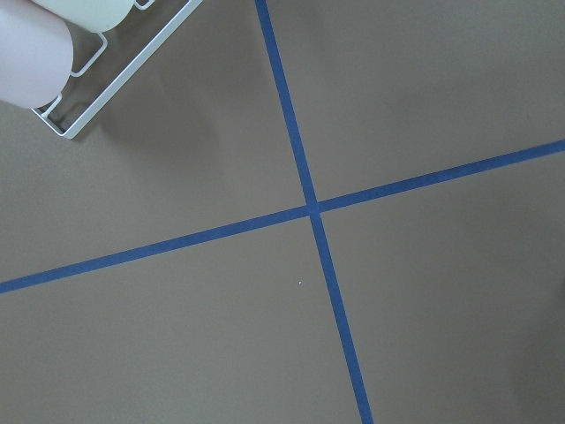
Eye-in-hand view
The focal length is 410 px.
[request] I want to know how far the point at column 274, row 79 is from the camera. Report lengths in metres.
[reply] The depth is 0.380 m.
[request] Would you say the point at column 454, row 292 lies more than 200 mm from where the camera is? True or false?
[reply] true
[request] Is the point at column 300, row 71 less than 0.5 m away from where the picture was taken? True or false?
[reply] true
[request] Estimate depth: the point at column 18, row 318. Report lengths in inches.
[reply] I'd estimate 15.3 in.
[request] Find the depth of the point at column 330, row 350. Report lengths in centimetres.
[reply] About 37.2 cm from the camera.
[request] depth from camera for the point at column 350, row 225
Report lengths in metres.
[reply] The point at column 350, row 225 sits about 0.373 m away.
